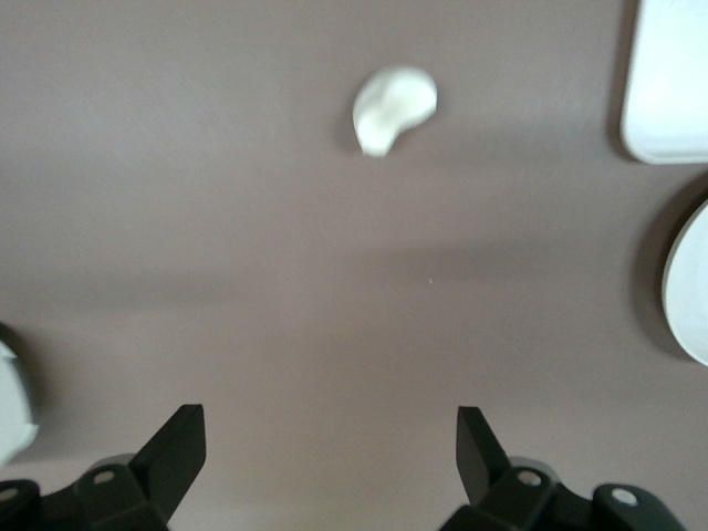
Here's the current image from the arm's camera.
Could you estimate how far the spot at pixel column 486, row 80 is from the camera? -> 33.2 centimetres
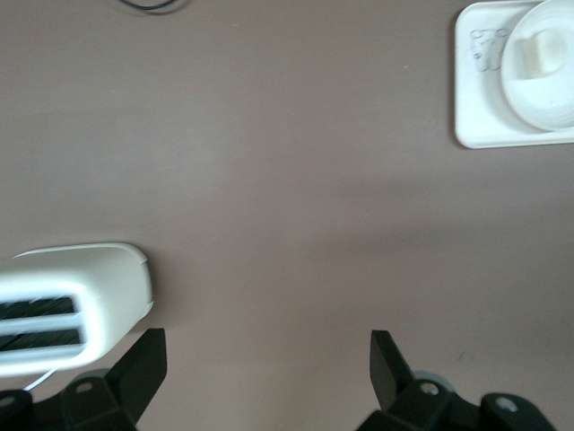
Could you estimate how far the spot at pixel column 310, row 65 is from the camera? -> 54.7 centimetres
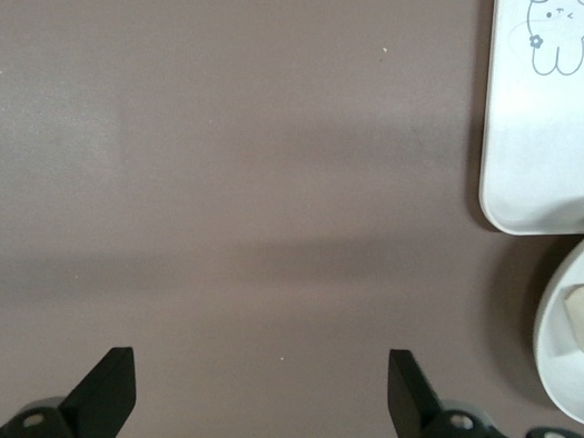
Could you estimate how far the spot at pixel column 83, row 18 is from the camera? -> 27.5 centimetres
